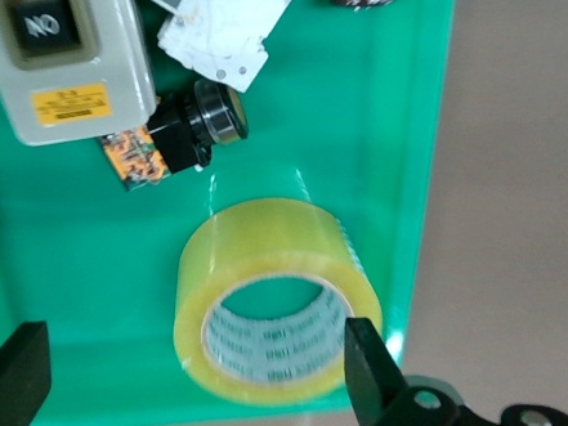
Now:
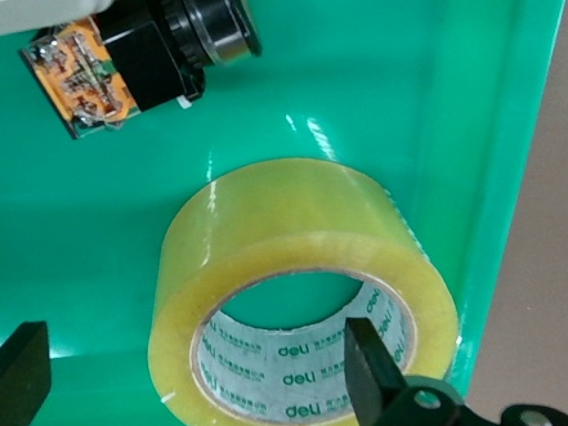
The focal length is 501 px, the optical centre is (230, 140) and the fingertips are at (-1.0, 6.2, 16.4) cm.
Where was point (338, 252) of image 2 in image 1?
[298, 264]
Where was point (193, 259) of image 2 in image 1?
[203, 268]
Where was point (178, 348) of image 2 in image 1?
[193, 329]
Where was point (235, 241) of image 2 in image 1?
[230, 256]
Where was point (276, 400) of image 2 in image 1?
[260, 367]
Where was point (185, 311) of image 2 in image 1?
[198, 305]
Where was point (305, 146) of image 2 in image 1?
[280, 189]
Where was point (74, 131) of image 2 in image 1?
[127, 186]
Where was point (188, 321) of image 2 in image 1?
[200, 311]
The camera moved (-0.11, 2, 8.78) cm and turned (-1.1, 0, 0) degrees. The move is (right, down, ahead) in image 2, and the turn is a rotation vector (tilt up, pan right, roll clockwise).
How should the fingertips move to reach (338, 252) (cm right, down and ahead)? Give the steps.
Match in image 1: (298, 264)
Lens distortion: small
Without the rotation = (298, 264) rotated by (1.1, 0, 0) degrees = (298, 254)
Disparity in x = 298 − 338 = -40 px
Pixels from centre = 298 − 230 = 68 px
Depth = (focal length × move right − pixels from centre × move ahead) / disparity = (501 × (-0.11) − 68 × 8.78) / (-40) = (-55.11 − 597.04) / (-40) = -652.15 / (-40) = 16.3 cm
Right of the camera = (x − centre x) × depth / focal length = (338 − 230) × 16.3 / 501 = 3.5 cm
Down from the camera = (y − centre y) × depth / focal length = (252 − 140) × 16.3 / 501 = 3.6 cm
From the fingertips = (right, down, depth) − fingertips = (3.5, 3.6, 16.3) − (-1.0, 6.2, 16.4) = (4.5, -2.6, -0.1) cm
Would the fingertips close on that exact spot? no
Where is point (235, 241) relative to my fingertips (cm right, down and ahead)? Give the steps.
Match in image 1: (230, 256)
Lens distortion: small
Without the rotation = (230, 256) rotated by (1.1, 0, 0) degrees = (230, 246)
Disparity in x = 230 − 235 = -5 px, too small to triangulate
Estimated depth ≈ 16.5 cm
Right of the camera = (x − centre x) × depth / focal length = (235 − 230) × 16.5 / 501 = 0.2 cm
Down from the camera = (y − centre y) × depth / focal length = (241 − 140) × 16.5 / 501 = 3.3 cm
From the fingertips = (right, down, depth) − fingertips = (0.2, 3.3, 16.5) − (-1.0, 6.2, 16.4) = (1.2, -2.9, 0.1) cm
Would the fingertips close on that exact spot? no
